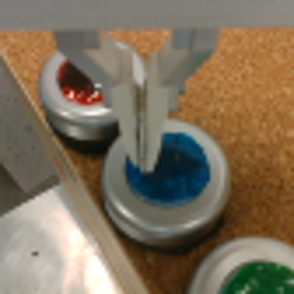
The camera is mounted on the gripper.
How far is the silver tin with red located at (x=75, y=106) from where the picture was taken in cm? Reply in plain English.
The silver tin with red located at (x=75, y=106) sits 21cm from the camera.
